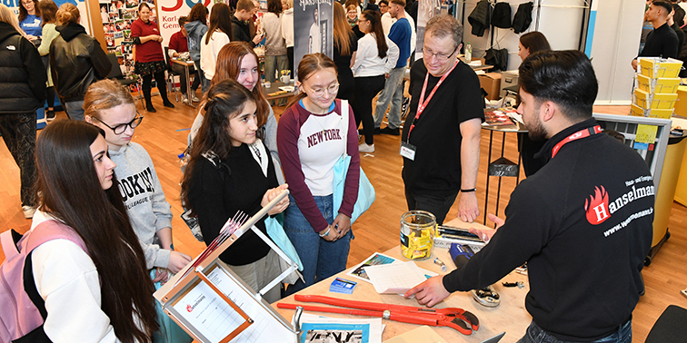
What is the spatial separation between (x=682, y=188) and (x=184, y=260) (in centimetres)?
435

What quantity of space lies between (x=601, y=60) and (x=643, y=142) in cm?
382

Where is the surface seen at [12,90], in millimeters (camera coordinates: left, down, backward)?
(2687, -660, -3615)

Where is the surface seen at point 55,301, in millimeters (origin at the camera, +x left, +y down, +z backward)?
(721, 327, -1117)

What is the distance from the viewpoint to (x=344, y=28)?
450cm

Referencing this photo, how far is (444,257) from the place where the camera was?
1894 mm

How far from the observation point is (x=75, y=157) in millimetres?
1271

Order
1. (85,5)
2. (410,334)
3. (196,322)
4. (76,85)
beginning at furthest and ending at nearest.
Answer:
(85,5)
(76,85)
(410,334)
(196,322)

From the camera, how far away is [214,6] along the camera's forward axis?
4930 millimetres

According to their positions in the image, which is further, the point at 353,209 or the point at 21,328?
the point at 353,209

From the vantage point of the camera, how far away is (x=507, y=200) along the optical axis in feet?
13.6

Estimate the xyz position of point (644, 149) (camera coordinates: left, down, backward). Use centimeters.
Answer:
(-183, -14, -271)

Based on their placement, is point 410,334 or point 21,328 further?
point 410,334

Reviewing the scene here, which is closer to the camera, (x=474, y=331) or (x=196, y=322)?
(x=196, y=322)

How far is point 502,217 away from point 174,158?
145 inches

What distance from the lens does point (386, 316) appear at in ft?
4.97

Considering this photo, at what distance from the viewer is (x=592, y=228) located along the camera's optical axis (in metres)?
1.15

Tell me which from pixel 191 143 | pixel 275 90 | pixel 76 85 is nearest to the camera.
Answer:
pixel 191 143

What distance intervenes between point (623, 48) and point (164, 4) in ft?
23.9

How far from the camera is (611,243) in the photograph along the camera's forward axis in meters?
1.15

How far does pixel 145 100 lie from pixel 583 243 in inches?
286

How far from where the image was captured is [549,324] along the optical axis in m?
1.24

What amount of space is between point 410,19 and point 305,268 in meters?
4.52
